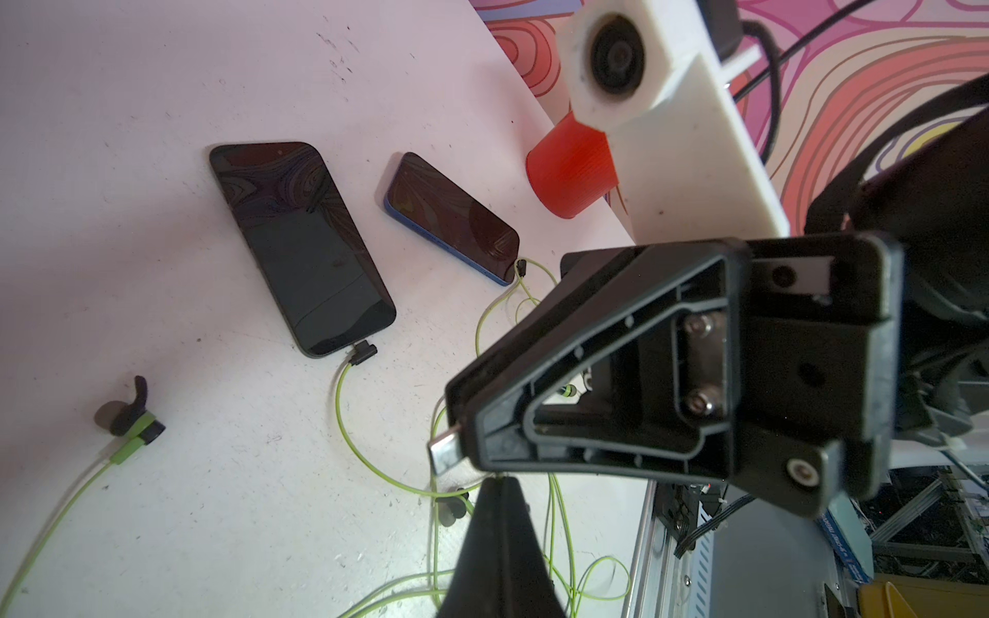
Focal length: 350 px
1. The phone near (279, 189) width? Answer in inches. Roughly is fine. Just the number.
3
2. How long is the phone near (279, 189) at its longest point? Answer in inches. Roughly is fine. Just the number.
6
